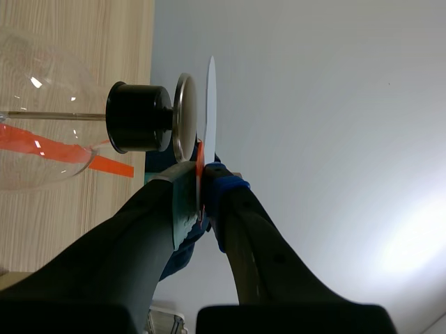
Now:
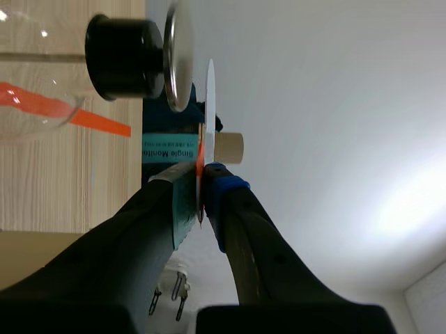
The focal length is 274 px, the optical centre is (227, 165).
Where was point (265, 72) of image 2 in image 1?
[262, 114]
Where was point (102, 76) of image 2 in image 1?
[119, 132]
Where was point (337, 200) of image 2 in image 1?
[338, 239]
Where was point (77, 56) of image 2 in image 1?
[98, 115]
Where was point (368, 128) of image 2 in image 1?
[365, 166]
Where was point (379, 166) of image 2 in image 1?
[378, 204]
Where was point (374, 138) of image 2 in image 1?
[371, 176]
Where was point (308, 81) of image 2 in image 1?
[304, 122]
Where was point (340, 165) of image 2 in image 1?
[339, 203]
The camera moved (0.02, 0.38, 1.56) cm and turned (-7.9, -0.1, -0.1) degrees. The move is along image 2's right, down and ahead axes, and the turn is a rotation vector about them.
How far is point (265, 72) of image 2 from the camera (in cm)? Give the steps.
Same point in image 1: (262, 114)
Lens distortion: small
Without the rotation = (262, 114) rotated by (7.9, 0.1, 0.1) degrees = (264, 74)
Parallax in y = 74 − 72 = 2 px, too small to triangulate
Depth ≈ 93.7 cm
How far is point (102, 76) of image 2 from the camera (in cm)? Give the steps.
Same point in image 1: (119, 132)
Lens distortion: small
Without the rotation = (119, 132) rotated by (7.9, 0.1, 0.1) degrees = (117, 93)
Parallax in y = 93 − 76 = 17 px
Pixels from centre = 93 − 165 = -72 px
Depth = (focal length × move down − pixels from centre × move ahead) / parallax = (274 × 0.38 − (-72) × 1.56) / 17 = (104.12 − (-112.32)) / 17 = 216.44 / 17 = 12.7 cm
